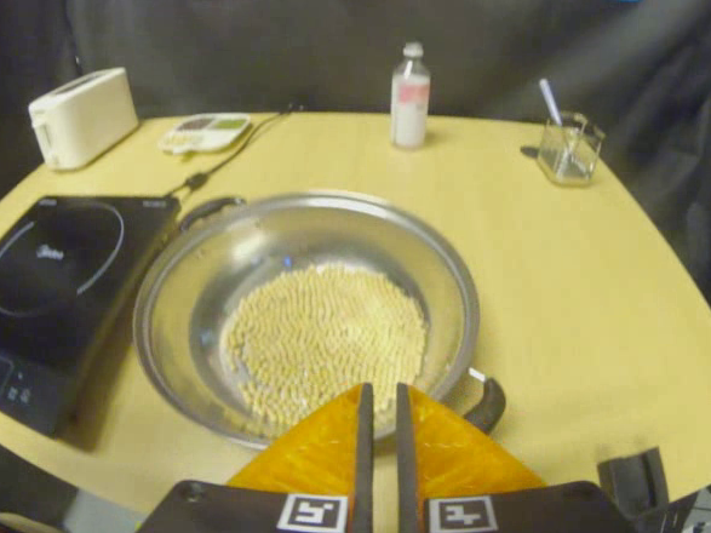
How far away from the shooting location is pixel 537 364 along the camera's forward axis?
31.7cm

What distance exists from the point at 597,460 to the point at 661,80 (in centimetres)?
83.9

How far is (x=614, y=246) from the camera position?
428 millimetres

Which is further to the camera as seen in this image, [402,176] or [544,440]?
[402,176]

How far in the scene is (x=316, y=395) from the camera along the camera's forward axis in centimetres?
29.7

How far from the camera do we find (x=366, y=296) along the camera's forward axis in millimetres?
372

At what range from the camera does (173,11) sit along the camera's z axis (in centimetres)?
59.4

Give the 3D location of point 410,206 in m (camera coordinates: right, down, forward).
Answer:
(0.073, -0.091, 0.514)

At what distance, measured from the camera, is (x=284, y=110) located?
0.797 meters

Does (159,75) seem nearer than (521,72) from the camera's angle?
No

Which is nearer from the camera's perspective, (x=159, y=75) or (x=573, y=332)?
(x=573, y=332)

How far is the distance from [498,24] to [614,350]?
661mm

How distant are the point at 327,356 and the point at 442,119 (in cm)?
64.2

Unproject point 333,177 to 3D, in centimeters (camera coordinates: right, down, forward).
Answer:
(-3.4, -15.2, 57.6)

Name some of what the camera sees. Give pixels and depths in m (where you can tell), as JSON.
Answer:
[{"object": "black cooktop", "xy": [41, 293]}, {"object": "yellow tabletop", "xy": [580, 269], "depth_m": 0.403}]

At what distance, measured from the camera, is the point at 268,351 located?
32.8 centimetres

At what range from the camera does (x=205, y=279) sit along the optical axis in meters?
0.342

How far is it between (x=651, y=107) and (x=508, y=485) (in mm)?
929
